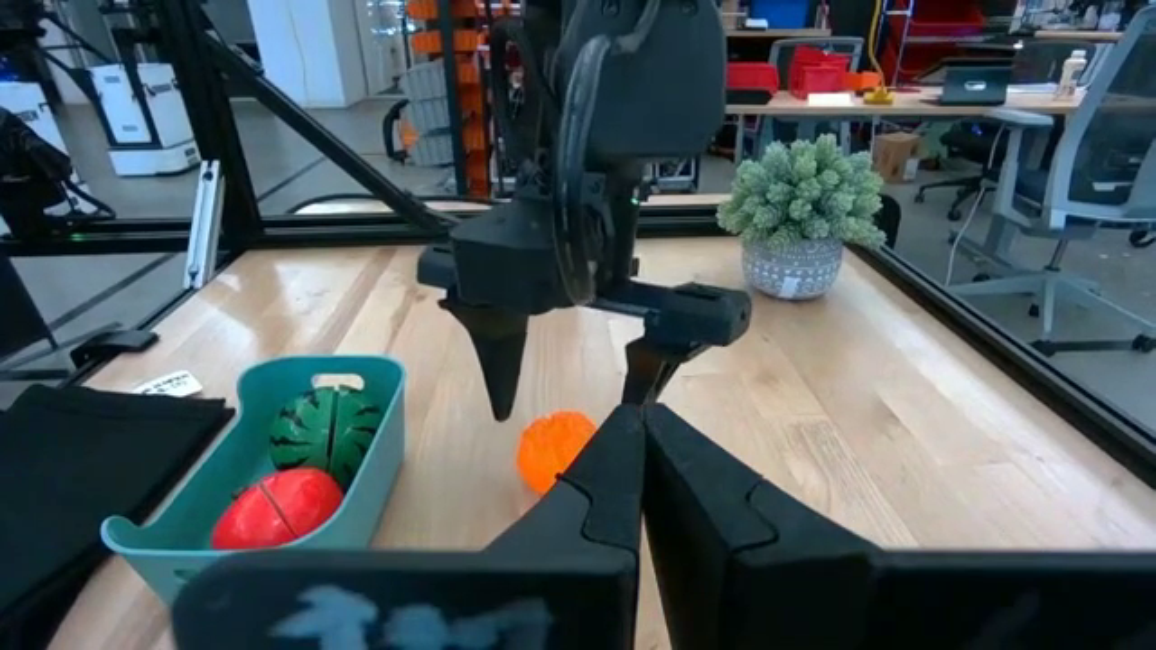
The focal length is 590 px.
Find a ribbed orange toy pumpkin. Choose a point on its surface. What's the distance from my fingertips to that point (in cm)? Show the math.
Where the fingertips would meet: at (637, 427), depth ≈ 10.9 cm
Ribbed orange toy pumpkin: at (555, 436), depth ≈ 33.1 cm
Ahead = object depth - fingertip depth = 33.1 - 10.9 = 22.2 cm
Right of the fingertips ≈ -2.5 cm
Down from the fingertips ≈ 4.2 cm
Straight-line distance = sqrt(ahead^2 + right^2 + down^2) = sqrt(22.2^2 + (-2.5)^2 + 4.2^2) = 22.7 cm
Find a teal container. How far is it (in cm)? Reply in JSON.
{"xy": [286, 376], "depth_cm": 36.6}
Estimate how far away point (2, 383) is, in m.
1.919
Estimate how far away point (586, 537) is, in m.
0.058
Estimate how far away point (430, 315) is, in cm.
55.0
